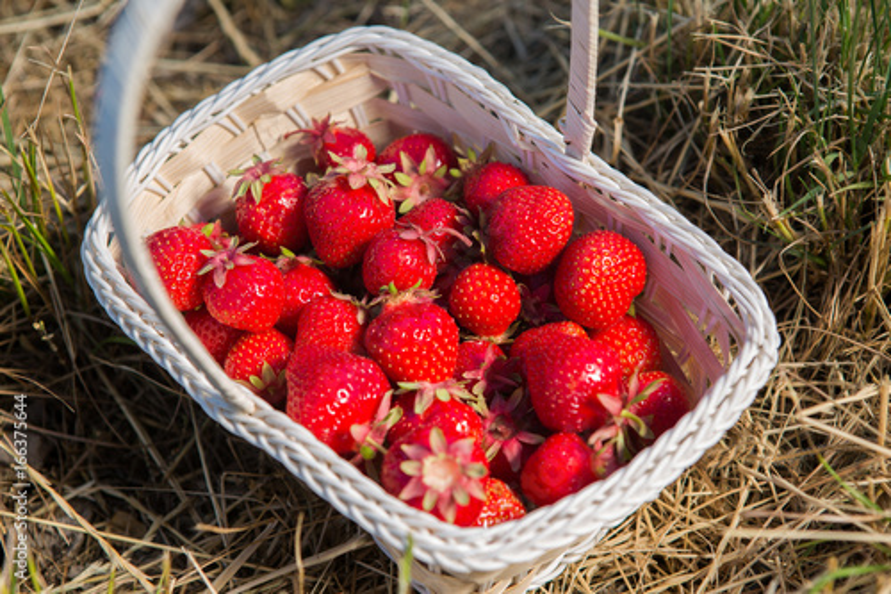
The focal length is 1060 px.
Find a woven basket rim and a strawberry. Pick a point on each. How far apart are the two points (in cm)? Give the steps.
Woven basket rim: pixel (542, 140), depth ≈ 34.8 cm
Strawberry: pixel (348, 211), depth ≈ 34.5 cm
Gap in the image plane ≈ 6.8 cm
Depth gap = 34.8 - 34.5 = 0.3 cm
Total distance = sqrt(gap in the image plane^2 + depth gap^2) = sqrt(6.8^2 + 0.3^2) = 6.8 cm
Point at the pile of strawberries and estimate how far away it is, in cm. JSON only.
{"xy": [430, 321], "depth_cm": 32.1}
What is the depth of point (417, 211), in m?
0.357
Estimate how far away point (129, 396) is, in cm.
40.5
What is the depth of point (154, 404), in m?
0.400
